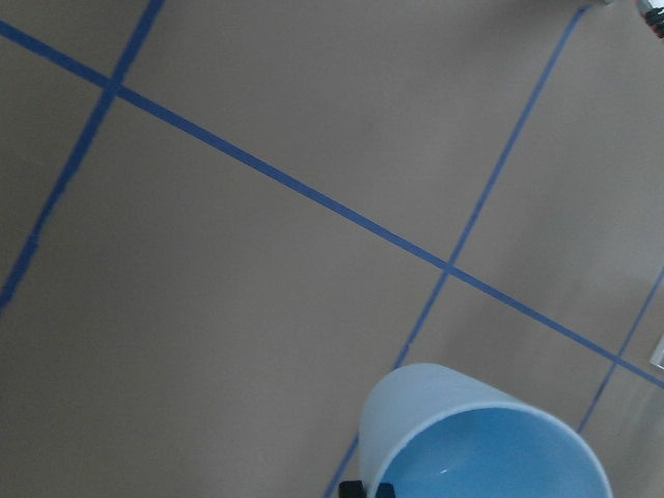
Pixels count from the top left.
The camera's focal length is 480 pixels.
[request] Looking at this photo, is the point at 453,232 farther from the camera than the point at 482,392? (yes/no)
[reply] Yes
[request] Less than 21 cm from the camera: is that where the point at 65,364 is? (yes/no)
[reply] No
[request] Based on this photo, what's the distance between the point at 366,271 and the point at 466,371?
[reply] 21.4 cm
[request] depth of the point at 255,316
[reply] 48.7 cm
